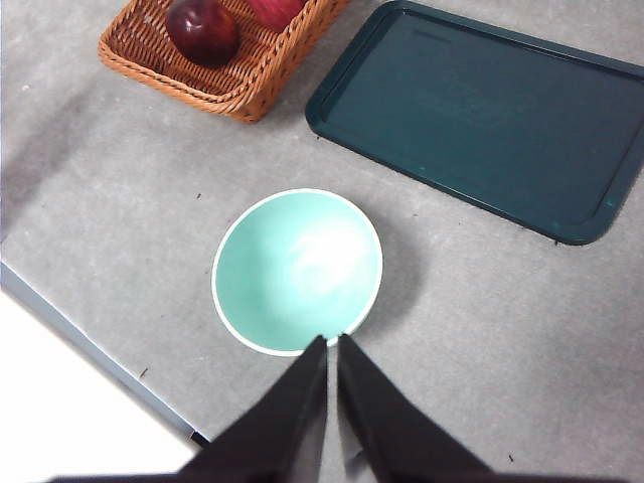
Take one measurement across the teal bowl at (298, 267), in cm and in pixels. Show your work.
Actual size ≈ 11.8 cm
Edge pixels: (212, 272), (381, 272)
Apparent size = 381 − 212 = 169 px
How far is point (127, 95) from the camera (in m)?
0.493
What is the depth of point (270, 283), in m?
0.359
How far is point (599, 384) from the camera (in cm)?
29.0
